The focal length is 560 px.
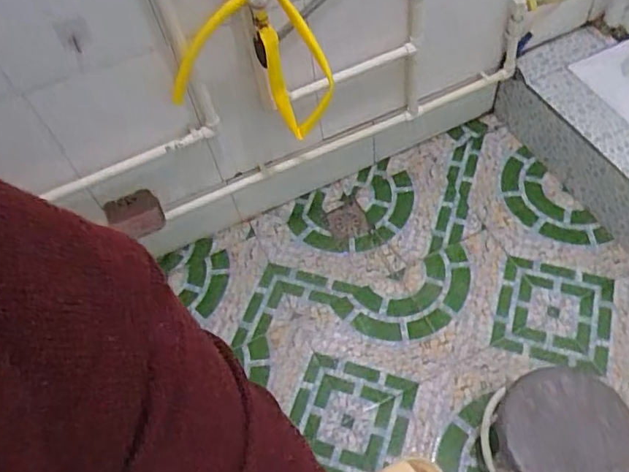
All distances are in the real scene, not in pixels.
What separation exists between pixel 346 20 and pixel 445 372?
862 millimetres

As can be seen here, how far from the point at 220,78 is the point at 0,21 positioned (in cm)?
41.7

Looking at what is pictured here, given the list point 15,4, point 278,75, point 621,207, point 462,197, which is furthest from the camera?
point 462,197

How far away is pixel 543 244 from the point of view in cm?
151.2

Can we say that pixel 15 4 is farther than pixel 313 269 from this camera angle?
No

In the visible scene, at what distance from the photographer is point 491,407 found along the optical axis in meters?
1.296

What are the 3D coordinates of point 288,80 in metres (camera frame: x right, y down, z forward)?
(-0.056, -0.343, 1.238)

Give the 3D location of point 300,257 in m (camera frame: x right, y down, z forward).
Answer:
(-0.038, 0.060, 1.583)

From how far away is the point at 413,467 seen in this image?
122.7 centimetres

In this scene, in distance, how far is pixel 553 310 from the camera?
1.413 meters

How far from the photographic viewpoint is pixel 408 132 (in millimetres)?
1560

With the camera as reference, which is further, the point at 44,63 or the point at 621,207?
the point at 621,207

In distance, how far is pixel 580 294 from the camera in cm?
143.2

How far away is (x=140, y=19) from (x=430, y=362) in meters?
1.029

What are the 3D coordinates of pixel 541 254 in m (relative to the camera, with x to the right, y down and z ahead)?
(0.615, 0.050, 1.496)

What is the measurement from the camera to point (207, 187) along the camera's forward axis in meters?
1.489

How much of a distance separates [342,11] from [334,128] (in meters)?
0.425

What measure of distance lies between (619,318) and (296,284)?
0.833 metres

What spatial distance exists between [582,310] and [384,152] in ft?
2.223

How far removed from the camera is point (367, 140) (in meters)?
1.538

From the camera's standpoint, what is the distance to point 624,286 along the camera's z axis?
1.430m

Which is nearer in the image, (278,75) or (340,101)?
(278,75)

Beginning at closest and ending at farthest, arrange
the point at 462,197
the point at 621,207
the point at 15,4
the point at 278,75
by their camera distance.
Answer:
the point at 15,4 < the point at 278,75 < the point at 621,207 < the point at 462,197
